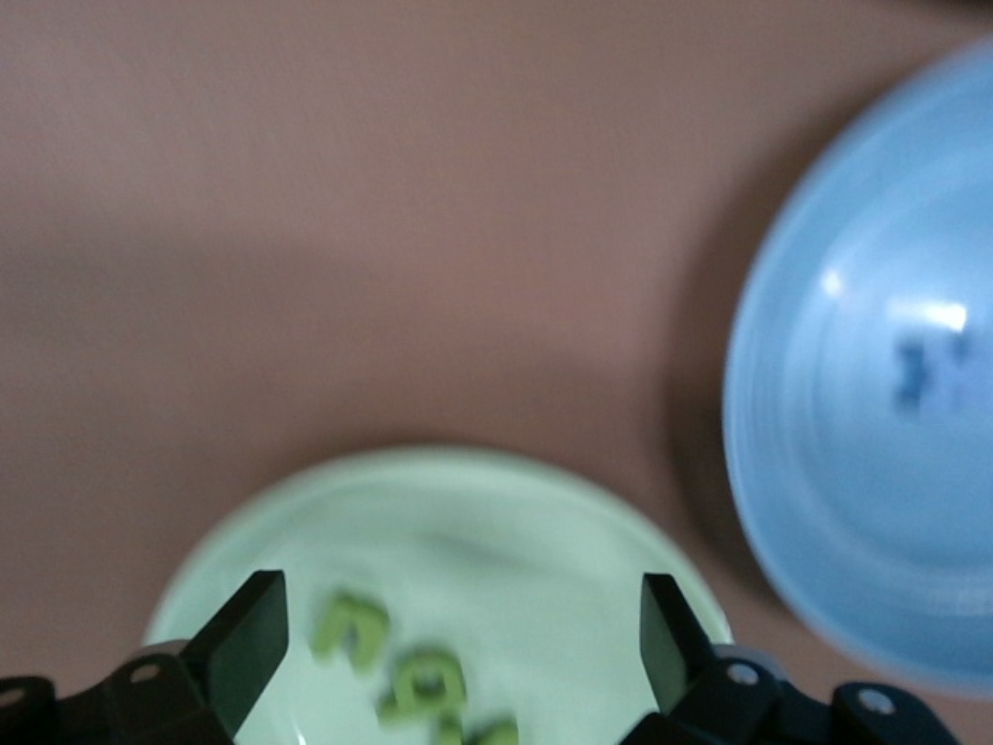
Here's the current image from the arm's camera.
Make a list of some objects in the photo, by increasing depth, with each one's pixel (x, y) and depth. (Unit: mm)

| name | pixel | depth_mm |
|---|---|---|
| blue bowl | [858, 381] | 193 |
| green letter | [362, 626] | 202 |
| light green plate | [438, 596] | 205 |
| green letter | [427, 683] | 208 |

